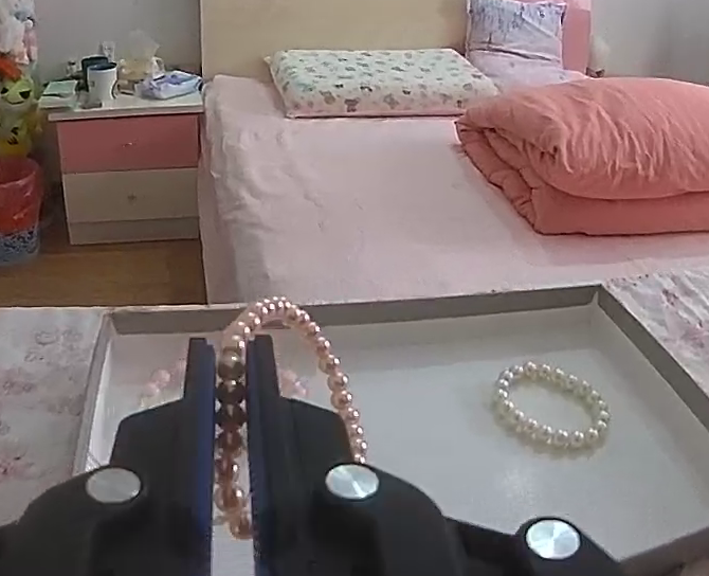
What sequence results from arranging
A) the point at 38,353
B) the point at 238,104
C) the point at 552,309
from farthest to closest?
the point at 238,104 → the point at 552,309 → the point at 38,353

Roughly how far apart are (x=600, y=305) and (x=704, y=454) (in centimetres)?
13.7

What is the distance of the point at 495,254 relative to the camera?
119.5 centimetres

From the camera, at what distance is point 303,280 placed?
1.07m

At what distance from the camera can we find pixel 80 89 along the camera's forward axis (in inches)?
72.60

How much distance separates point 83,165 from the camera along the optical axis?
1.82 m

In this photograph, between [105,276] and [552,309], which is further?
[105,276]

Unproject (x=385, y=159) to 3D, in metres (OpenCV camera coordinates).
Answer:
(0.079, -0.308, 1.558)

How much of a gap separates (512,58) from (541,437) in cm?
203.2

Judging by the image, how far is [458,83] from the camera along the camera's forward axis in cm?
186.2

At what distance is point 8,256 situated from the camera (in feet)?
5.84

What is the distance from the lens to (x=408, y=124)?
176.0 cm

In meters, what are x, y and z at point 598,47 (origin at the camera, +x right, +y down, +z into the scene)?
(1.026, -0.923, 2.383)

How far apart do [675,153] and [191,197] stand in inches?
54.78

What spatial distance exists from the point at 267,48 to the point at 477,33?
0.74 m

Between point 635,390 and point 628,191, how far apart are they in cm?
93.8

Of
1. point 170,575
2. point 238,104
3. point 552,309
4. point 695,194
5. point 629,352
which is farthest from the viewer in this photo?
point 238,104

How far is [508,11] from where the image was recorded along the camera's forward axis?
6.857 feet

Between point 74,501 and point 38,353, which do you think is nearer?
point 74,501

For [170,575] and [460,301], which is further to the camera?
[460,301]

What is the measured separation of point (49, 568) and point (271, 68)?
2.04 m

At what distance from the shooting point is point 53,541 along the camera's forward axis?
0.203ft

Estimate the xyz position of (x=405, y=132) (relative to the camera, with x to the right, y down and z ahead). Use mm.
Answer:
(144, -410, 1710)
